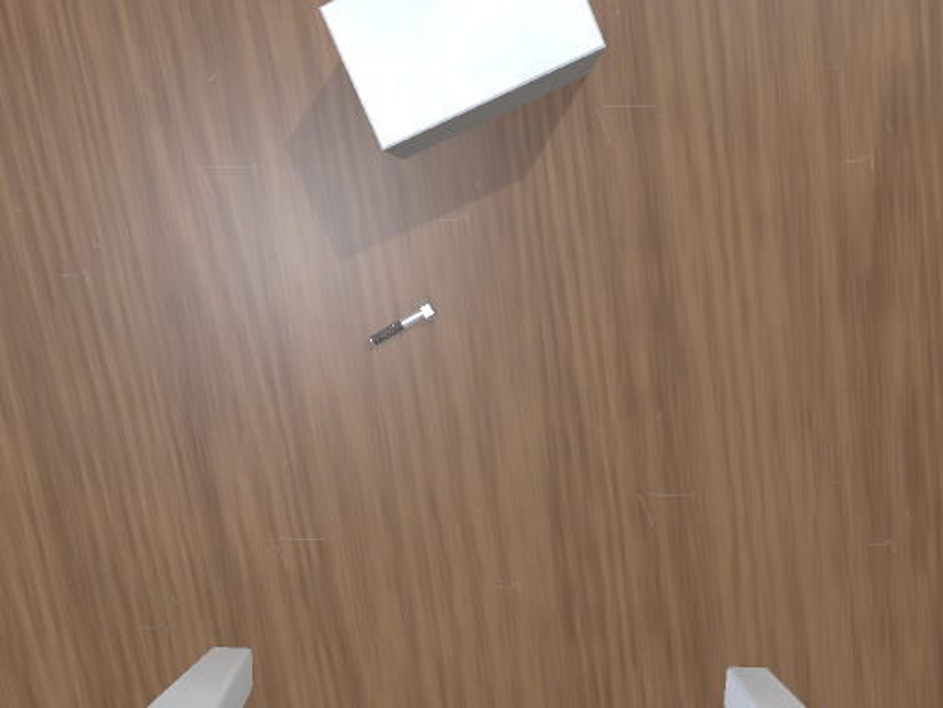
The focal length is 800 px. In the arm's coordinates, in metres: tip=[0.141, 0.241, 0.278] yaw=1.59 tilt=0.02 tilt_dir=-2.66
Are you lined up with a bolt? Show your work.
Bolt: pixel (406, 321)
Spot straight below the gripper: (498, 401)
Error right in the picture ~ -0.040 m
Error up in the picture ~ 0.035 m
Picture right, in the arm's axes = (cos(yaw), sin(yaw)) = (cos(1.59), sin(1.59)) = (-0.019, 1.000)
Picture up, in the arm's axes = (-sin(yaw), cos(yaw)) = (-1.000, -0.019)
Move = error right * picture right + error up * picture up = -0.040 * (-0.019, 1.000) + 0.035 * (-1.000, -0.019) = (-0.034, -0.041) m
New position = tip + move = (0.141, 0.241) + (-0.034, -0.041) = (0.107, 0.200) m
Length of the move = sqrt((-0.034)**2 + (-0.041)**2) = 0.053 m
Lined up (within 0.02 m)? 0.053 >= 0.02, so no
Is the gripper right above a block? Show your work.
Block: pixel (457, 61)
Spot straight below the gripper: (498, 401)
Error right in the picture ~ -0.017 m
Error up in the picture ~ 0.130 m
Picture right, in the arm's axes = (cos(yaw), sin(yaw)) = (cos(1.59), sin(1.59)) = (-0.019, 1.000)
Picture up, in the arm's axes = (-sin(yaw), cos(yaw)) = (-1.000, -0.019)
Move = error right * picture right + error up * picture up = -0.017 * (-0.019, 1.000) + 0.130 * (-1.000, -0.019) = (-0.130, -0.019) m
New position = tip + move = (0.141, 0.241) + (-0.130, -0.019) = (0.011, 0.222) m
Length of the move = sqrt((-0.130)**2 + (-0.019)**2) = 0.131 m
Lined up (within 0.02 m)? 0.131 >= 0.02, so no
